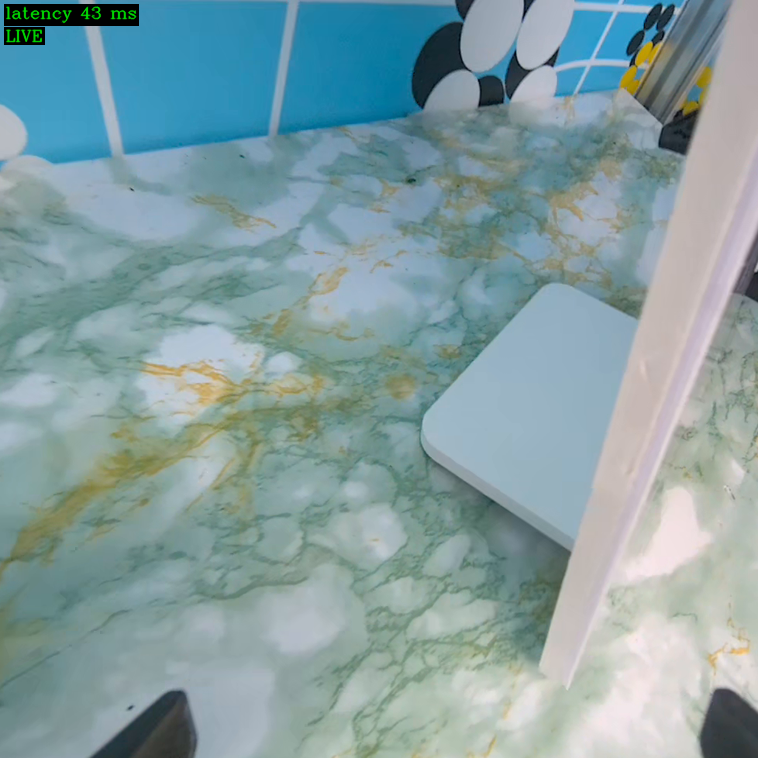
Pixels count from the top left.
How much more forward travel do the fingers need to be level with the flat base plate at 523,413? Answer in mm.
165

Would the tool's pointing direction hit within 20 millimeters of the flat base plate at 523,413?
no

